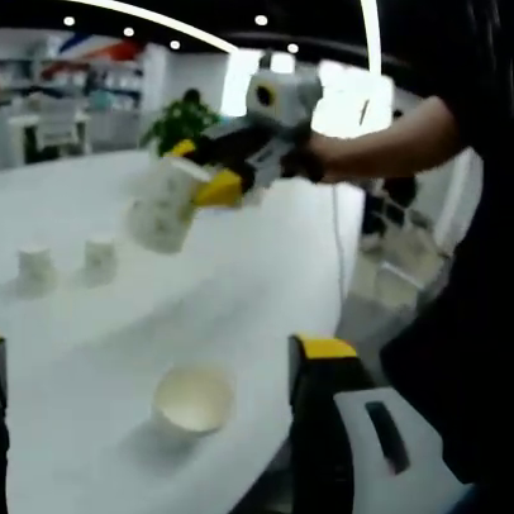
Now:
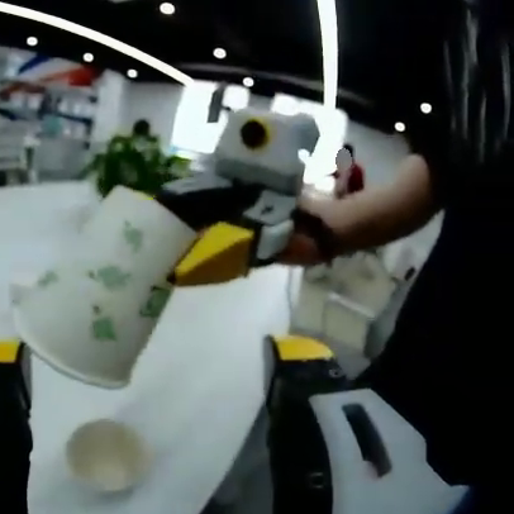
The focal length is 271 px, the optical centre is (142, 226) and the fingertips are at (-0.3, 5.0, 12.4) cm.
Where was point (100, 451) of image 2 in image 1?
[187, 390]
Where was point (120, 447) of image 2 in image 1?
[209, 386]
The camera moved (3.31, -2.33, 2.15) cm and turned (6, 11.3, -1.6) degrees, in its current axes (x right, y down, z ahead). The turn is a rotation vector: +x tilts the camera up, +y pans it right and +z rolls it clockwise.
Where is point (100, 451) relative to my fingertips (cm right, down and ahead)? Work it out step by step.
Same point in image 1: (187, 390)
Lens distortion: too large to triangulate
Estimated depth ≈ 17.0 cm
Right of the camera ≈ -3.6 cm
Down from the camera ≈ 19.3 cm
From the fingertips = (right, down, depth) - fingertips = (-3.6, 19.3, 17.0) - (-0.3, 5.0, 12.4) = (-3.3, 14.3, 4.6) cm
Would closing now pinch that exact spot? no
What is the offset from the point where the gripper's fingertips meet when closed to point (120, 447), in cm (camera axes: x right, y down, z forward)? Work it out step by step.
Same point in image 1: (209, 386)
Lens distortion: too large to triangulate
Estimated depth ≈ 17.7 cm
Right of the camera ≈ -1.9 cm
Down from the camera ≈ 19.4 cm
From the fingertips = (right, down, depth) - fingertips = (-1.9, 19.4, 17.7) - (-0.3, 5.0, 12.4) = (-1.6, 14.4, 5.3) cm
Would closing now pinch that exact spot? no
